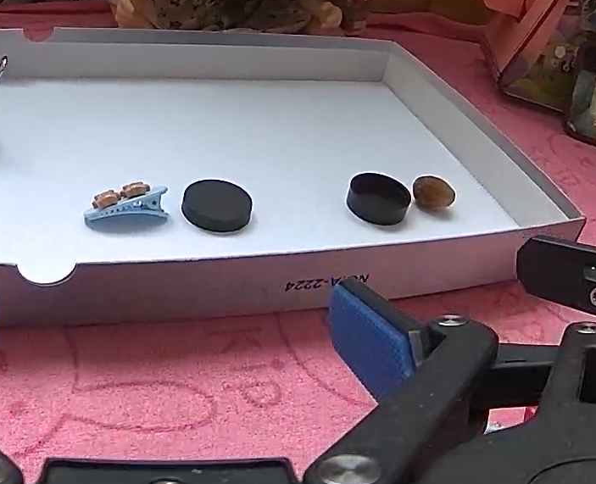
Input: Of the point at (41, 290) and the point at (214, 149), which lies nearer to the camera? Use a full sentence.
Output: Of the two, the point at (41, 290) and the point at (214, 149), the one nearest the camera is the point at (41, 290).
Input: Relative to the camera, is the point at (8, 246) farther off than the point at (14, 413)? Write 1 for yes and 0 for no.
Output: 1
Input: How far from the camera would you say the point at (28, 334) is? Use a full sentence.
Output: The point at (28, 334) lies at roughly 22.1 cm from the camera.
